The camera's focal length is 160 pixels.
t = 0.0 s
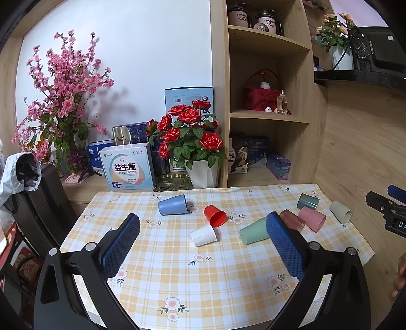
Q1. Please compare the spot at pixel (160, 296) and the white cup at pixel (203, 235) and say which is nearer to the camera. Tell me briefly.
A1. Going with the spot at pixel (160, 296).

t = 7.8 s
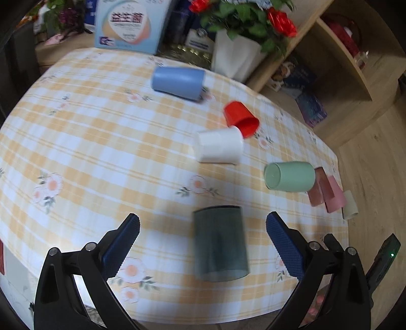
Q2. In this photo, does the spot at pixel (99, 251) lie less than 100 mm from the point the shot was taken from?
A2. Yes.

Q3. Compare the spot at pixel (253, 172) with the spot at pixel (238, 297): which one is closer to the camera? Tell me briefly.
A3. The spot at pixel (238, 297) is the nearer one.

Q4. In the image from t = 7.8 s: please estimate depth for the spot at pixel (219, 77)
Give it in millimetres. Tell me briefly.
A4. About 413 mm from the camera.

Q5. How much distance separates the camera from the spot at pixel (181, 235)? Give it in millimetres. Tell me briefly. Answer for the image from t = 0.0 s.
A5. Close to 486 mm.

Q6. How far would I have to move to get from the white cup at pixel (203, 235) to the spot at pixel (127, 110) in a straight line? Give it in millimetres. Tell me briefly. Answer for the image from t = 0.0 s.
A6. Roughly 872 mm in a straight line.

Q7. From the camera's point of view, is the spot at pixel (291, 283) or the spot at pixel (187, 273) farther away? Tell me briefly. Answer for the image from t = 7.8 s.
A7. The spot at pixel (291, 283) lies farther out.

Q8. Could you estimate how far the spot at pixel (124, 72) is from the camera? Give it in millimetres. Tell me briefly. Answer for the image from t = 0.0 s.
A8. 767 mm from the camera.

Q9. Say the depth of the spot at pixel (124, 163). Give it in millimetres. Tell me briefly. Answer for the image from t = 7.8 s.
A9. It's roughly 218 mm from the lens.

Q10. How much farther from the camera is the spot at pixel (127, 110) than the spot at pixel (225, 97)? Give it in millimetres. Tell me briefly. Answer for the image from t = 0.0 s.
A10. Just about 333 mm.

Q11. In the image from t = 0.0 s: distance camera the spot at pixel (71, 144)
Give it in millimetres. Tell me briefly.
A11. I'd estimate 802 mm.

